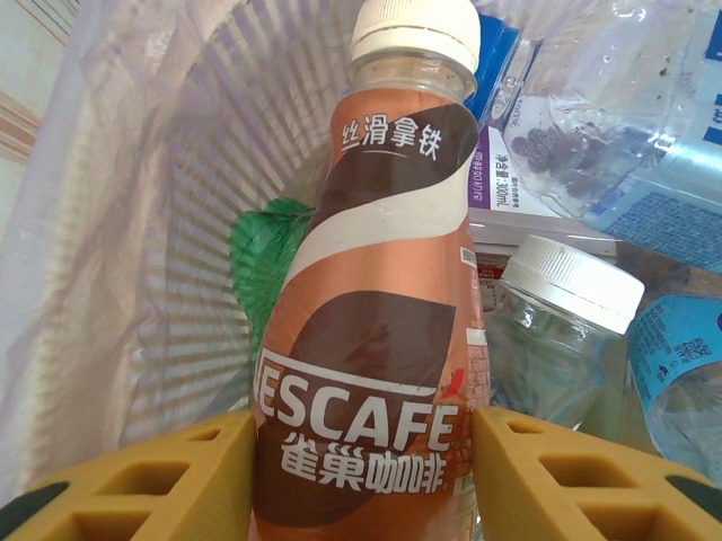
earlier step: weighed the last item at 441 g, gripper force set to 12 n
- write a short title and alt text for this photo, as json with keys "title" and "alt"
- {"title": "gripper at a coffee bottle", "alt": "yellow gripper fingers on either side of a brown nescafe bottle, with clear plastic bottles and a plastic liner around it"}
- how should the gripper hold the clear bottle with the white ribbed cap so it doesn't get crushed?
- gently, with a light squeeze
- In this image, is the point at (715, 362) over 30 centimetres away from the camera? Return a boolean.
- False
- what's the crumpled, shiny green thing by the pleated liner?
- a piece of green plastic
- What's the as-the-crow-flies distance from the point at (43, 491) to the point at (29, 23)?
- 28.2 centimetres
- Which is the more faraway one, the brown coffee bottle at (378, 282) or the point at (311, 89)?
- The point at (311, 89)
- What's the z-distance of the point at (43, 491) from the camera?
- 6.2 centimetres
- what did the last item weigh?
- the last item weighed 441 g.
